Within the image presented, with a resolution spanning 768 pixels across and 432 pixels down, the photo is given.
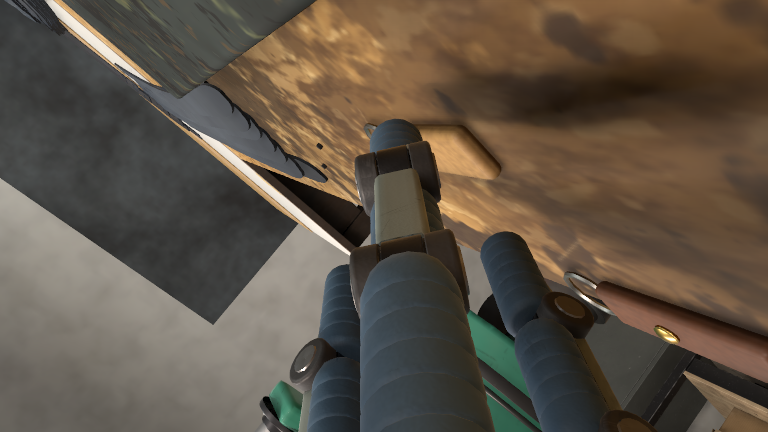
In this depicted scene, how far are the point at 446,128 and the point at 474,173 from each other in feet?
0.064

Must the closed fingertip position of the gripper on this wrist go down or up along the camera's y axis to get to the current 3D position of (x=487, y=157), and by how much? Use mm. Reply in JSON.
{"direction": "up", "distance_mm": 30}

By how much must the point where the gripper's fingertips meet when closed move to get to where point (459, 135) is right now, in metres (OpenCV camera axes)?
(0.014, -0.037, 0.010)

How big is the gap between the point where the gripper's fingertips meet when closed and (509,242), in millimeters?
30

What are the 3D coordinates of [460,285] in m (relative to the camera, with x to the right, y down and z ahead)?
(0.012, 0.011, 0.089)

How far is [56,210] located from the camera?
287.0 centimetres

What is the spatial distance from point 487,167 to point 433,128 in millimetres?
24

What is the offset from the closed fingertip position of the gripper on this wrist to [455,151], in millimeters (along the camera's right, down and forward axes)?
(13, -32, 18)

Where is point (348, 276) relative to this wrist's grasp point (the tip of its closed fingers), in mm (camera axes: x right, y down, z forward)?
(-22, 9, 10)

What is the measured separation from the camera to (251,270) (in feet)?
10.804

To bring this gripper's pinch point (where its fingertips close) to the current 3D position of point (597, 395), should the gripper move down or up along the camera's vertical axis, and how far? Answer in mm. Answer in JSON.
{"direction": "down", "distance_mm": 30}

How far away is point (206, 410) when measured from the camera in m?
3.321

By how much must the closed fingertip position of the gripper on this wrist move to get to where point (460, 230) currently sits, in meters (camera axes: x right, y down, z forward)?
(0.033, -0.002, 0.152)

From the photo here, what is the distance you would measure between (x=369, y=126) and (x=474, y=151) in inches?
3.06

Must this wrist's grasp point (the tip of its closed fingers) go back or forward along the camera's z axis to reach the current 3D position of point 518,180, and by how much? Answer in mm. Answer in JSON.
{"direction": "forward", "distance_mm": 22}

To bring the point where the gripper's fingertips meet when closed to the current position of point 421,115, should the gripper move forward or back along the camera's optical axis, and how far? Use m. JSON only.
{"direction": "forward", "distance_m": 0.034}

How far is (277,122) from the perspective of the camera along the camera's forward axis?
0.456 metres

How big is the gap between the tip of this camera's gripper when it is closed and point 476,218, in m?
0.110

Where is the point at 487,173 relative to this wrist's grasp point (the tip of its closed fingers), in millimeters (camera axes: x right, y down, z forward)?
(24, -25, 17)

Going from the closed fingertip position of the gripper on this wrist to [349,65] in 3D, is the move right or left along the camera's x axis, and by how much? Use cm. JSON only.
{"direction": "left", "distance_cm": 2.4}
